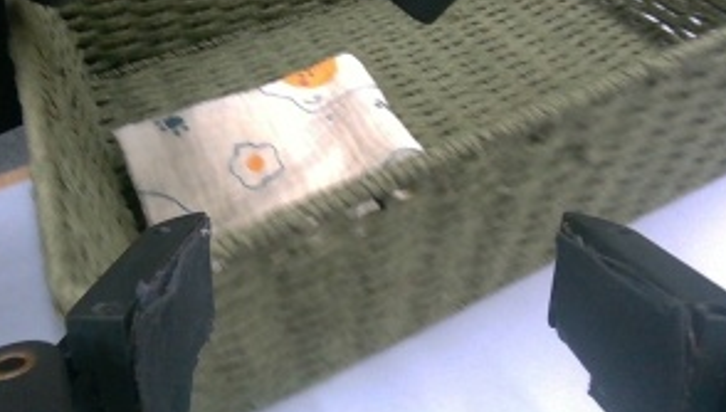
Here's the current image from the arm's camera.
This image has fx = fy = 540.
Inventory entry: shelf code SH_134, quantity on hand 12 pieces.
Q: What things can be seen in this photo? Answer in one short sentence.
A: A green woven basket with a folded patterned cloth in it, on a white surface, with dark gripper fingers at the edges.
Q: Distance of the folded cream patterned cloth at column 272, row 146 relative to the surface at column 458, row 324?
A: About 13.1 cm apart.
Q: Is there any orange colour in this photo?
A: Yes, there is some orange in the printed pattern.
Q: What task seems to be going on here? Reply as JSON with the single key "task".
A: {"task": "moving a folded cloth into or out of a basket"}
Q: Does the surface at column 458, row 324 sit beyond the 10 cm mark from the camera?
A: yes
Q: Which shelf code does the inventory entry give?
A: Shelf code SH_134
